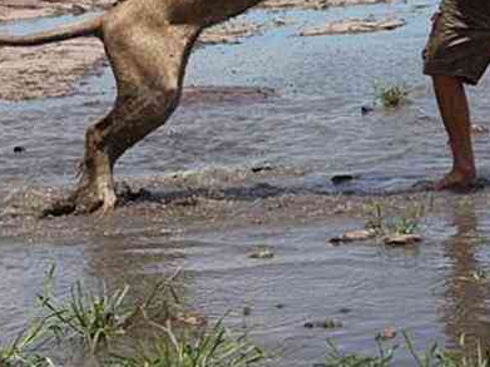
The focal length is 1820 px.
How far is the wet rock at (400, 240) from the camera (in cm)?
659.8
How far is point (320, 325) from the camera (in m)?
5.57
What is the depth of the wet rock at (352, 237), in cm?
672.7
